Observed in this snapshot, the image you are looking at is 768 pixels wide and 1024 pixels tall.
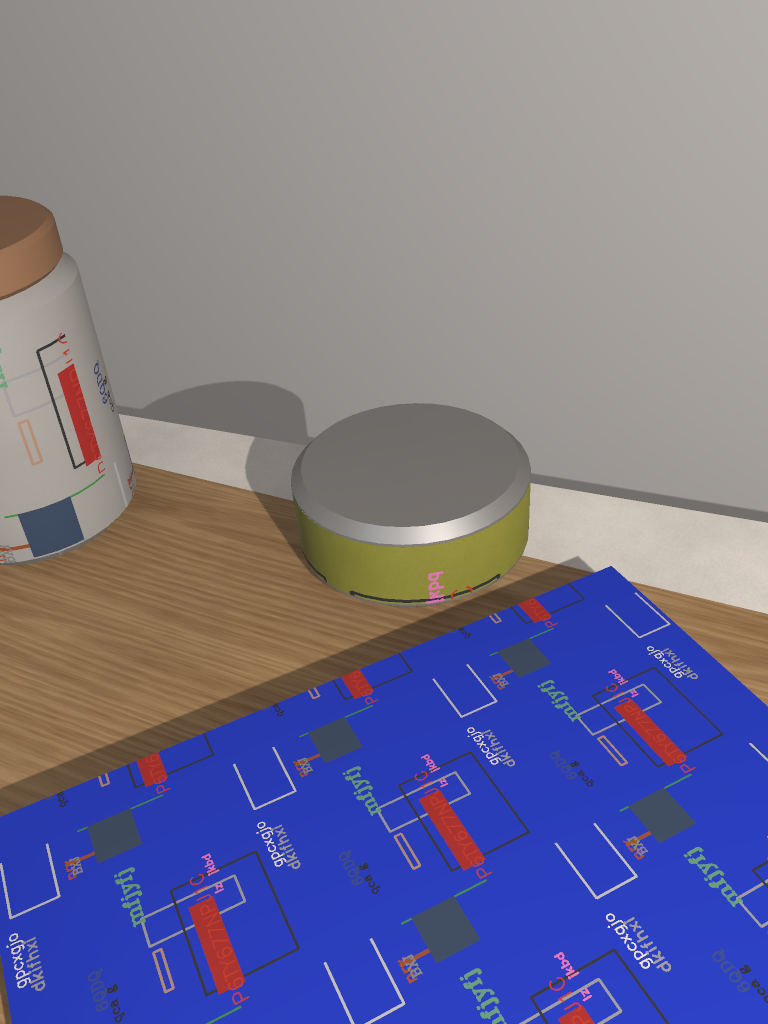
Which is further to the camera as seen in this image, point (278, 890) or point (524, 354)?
point (524, 354)

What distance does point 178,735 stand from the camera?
0.282 meters

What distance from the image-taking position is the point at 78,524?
1.137 ft

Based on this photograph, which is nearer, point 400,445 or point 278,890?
point 278,890

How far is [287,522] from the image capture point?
0.362 metres

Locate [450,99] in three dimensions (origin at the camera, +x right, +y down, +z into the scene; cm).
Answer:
(4.0, -24.9, 56.3)

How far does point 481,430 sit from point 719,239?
11.74 inches

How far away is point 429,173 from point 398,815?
461mm

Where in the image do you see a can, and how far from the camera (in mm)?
[412,504], 308 mm

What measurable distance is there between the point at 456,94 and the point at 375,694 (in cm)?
42.0

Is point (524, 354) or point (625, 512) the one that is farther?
point (524, 354)

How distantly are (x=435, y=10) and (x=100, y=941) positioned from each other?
51.1 cm

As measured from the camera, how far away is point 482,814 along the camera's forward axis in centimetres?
23.9

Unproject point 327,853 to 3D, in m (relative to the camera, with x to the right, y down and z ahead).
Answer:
(-0.014, 0.085, 0.233)

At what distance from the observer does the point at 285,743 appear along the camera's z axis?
0.857 feet

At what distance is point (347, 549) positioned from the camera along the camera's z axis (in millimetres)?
307

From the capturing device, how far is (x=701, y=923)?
0.697 ft

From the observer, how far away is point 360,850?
9.17 inches
